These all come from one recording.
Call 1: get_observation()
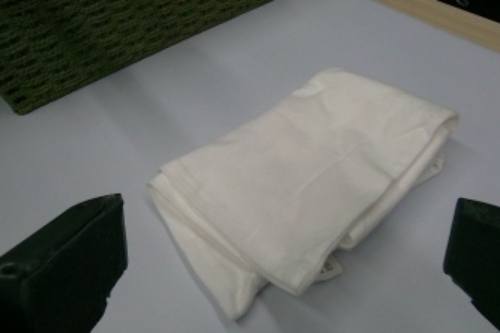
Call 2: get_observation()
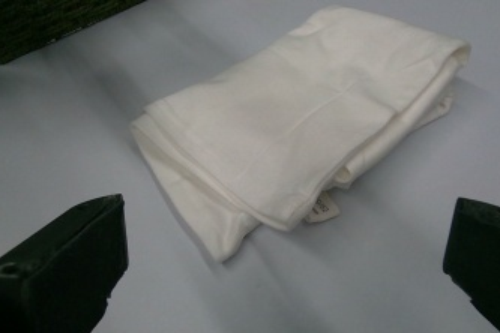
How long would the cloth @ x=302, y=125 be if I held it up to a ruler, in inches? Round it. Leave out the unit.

9

